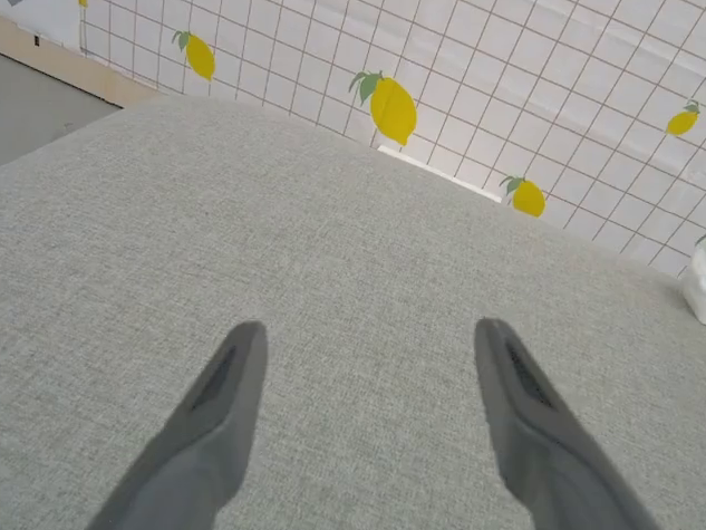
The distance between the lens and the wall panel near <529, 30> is 78.9 cm.
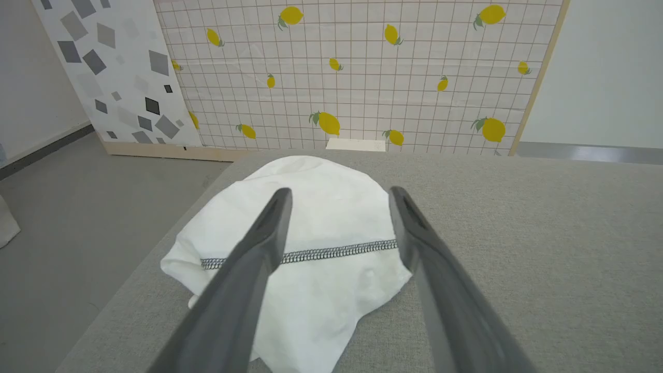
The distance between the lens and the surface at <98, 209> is 98.1 cm.
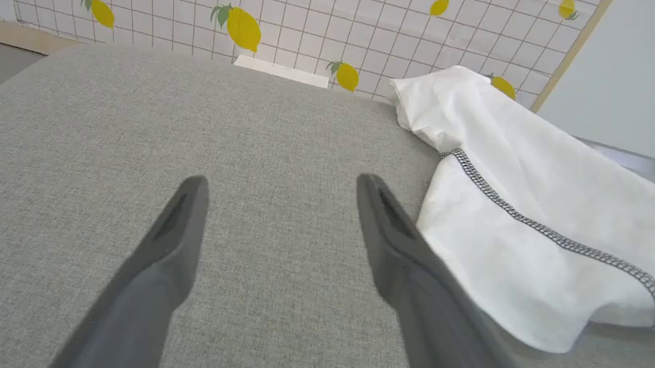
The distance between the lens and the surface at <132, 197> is 23.4 cm.
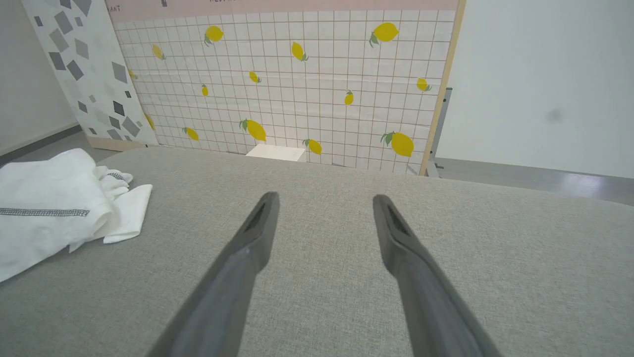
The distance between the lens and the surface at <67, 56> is 109.7 cm.
